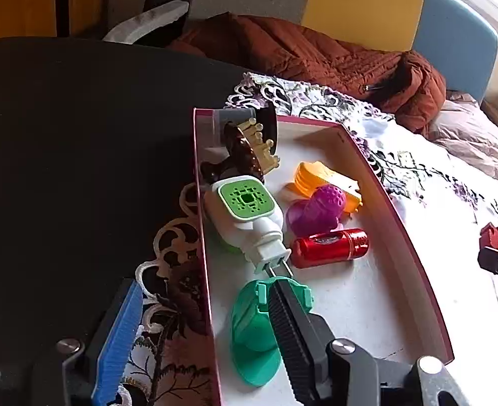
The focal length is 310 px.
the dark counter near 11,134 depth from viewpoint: 280 mm
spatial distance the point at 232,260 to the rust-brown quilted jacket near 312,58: 662 mm
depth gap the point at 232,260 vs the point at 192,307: 34 mm
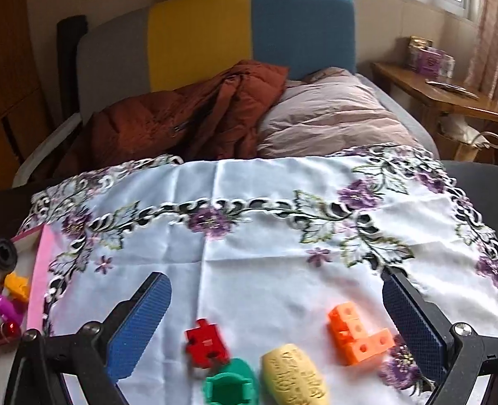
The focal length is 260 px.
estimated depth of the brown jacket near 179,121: 621 mm
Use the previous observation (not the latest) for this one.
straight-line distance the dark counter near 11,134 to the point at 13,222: 145 mm
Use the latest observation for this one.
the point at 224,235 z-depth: 312 mm
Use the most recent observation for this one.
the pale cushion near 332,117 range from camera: 514 mm
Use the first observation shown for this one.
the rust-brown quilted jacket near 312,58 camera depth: 724 mm
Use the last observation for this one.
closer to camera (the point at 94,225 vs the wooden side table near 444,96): The point at 94,225
